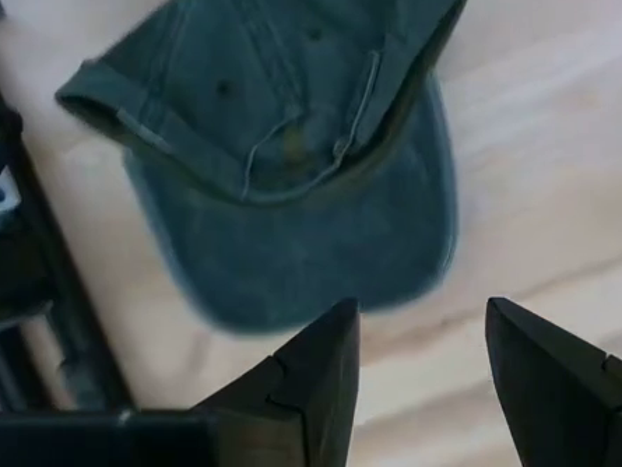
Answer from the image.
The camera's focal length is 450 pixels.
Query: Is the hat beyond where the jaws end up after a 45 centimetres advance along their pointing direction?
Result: No
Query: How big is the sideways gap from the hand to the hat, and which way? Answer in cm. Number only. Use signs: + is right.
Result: -8.2
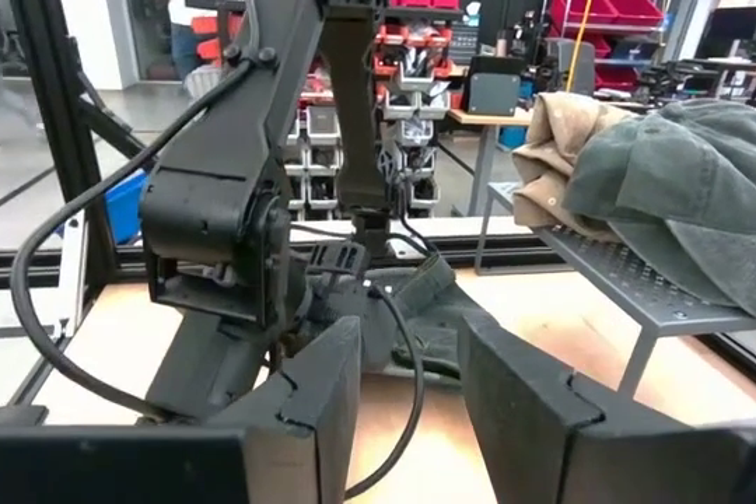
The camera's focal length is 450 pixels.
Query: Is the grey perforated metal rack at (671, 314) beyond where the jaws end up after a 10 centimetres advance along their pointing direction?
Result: Yes
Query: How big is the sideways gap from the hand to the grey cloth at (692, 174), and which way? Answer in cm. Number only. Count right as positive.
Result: +24.1
